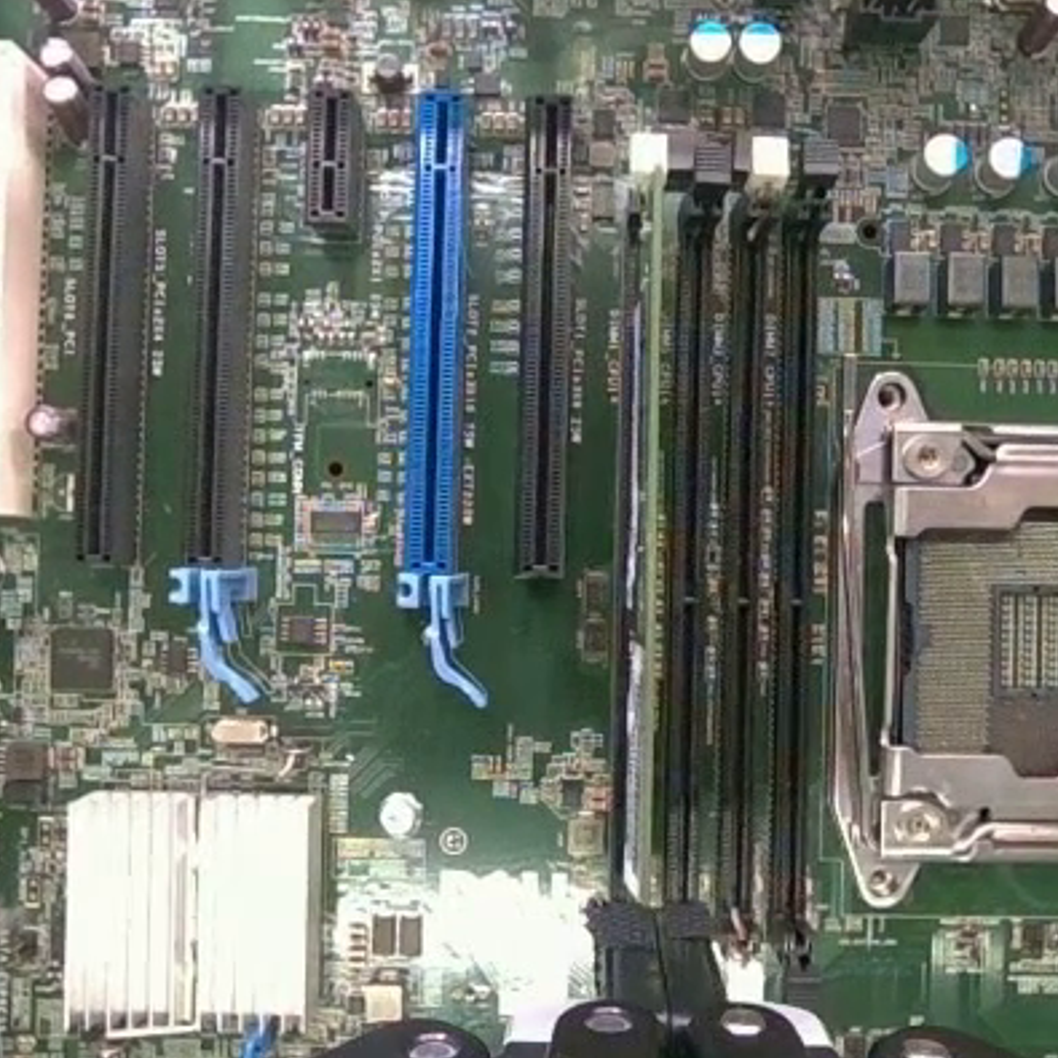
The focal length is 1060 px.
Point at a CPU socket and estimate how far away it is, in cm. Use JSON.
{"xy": [1040, 692], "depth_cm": 20.4}
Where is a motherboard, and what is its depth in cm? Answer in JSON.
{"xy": [539, 405], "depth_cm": 20.2}
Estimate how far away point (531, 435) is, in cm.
20.2
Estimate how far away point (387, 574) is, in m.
0.204
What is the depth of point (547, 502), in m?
0.201
